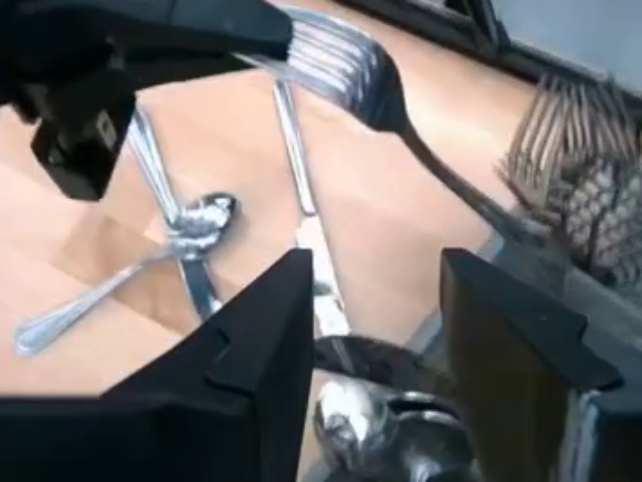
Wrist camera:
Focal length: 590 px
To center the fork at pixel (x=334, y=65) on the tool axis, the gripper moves 9 mm left and 23 mm up.
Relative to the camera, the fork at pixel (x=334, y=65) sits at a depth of 178 mm.
